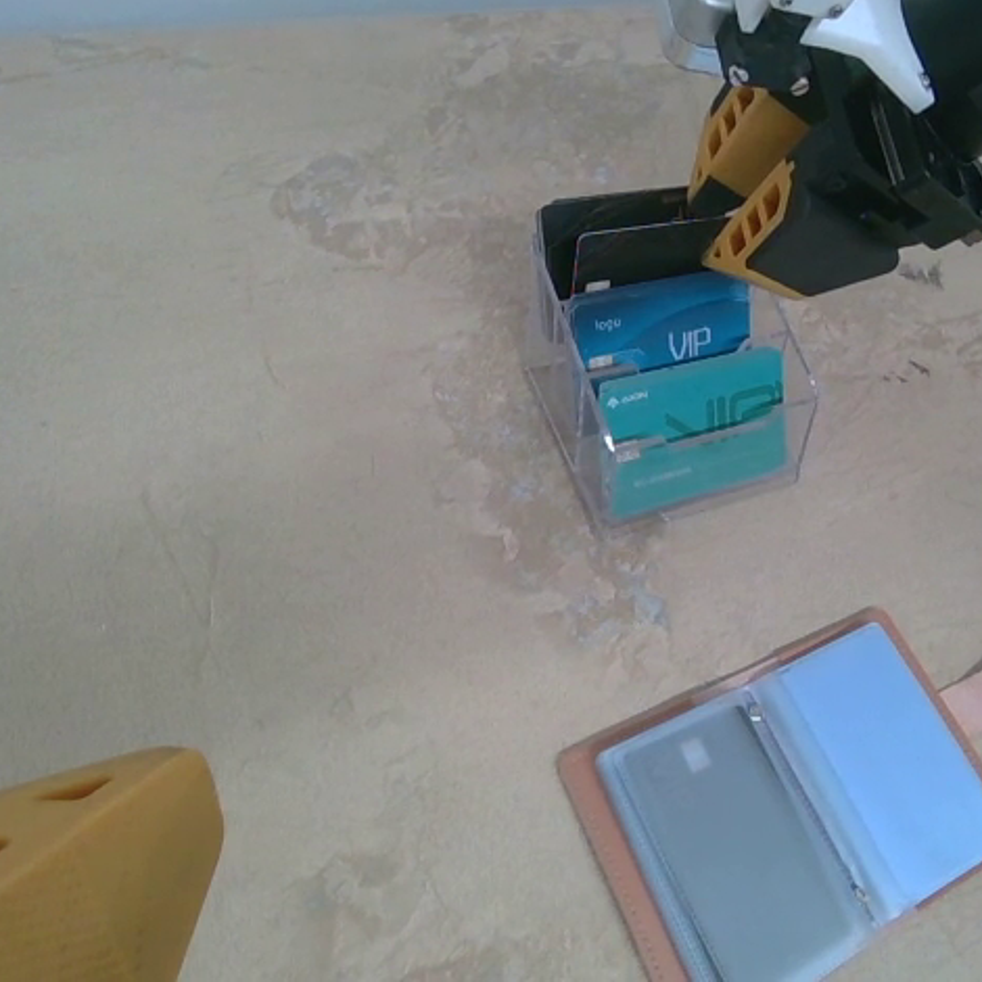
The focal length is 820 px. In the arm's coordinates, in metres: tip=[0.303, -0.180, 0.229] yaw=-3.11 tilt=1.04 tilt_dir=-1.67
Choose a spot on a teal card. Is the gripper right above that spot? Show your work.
Teal card: pixel (730, 395)
Spot straight below the gripper: (463, 913)
Gap right in the picture ≈ 0.090 m
Gap up in the picture ≈ 0.197 m
Picture right, in the arm's axes = (cos(yaw), sin(yaw)) = (cos(-3.11), sin(-3.11)) = (-1.000, -0.032)
Picture up, in the arm's axes = (-sin(yaw), cos(yaw)) = (0.032, -1.000)
Move = gap right * picture right + gap up * picture up = 0.090 * (-1.000, -0.032) + 0.197 * (0.032, -1.000) = (-0.084, -0.200) m
New position = tip + move = (0.303, -0.180) + (-0.084, -0.200) = (0.219, -0.380) m
Length of the move = sqrt((-0.084)^2 + (-0.200)^2) = 0.217 m
Lined up (within 0.02 m)? 0.217 >= 0.02, so no
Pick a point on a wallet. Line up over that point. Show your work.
Wallet: pixel (809, 795)
Spot straight below the gripper: (463, 913)
Gap right in the picture ≈ 0.123 m
Gap up in the picture ≈ 0.042 m
Picture right, in the arm's axes = (cos(yaw), sin(yaw)) = (cos(-3.11), sin(-3.11)) = (-1.000, -0.032)
Picture up, in the arm's axes = (-sin(yaw), cos(yaw)) = (0.032, -1.000)
Move = gap right * picture right + gap up * picture up = 0.123 * (-1.000, -0.032) + 0.042 * (0.032, -1.000) = (-0.122, -0.046) m
New position = tip + move = (0.303, -0.180) + (-0.122, -0.046) = (0.181, -0.226) m
Length of the move = sqrt((-0.122)^2 + (-0.046)^2) = 0.130 m
Lined up already (within 0.02 m)? 0.130 >= 0.02, so no
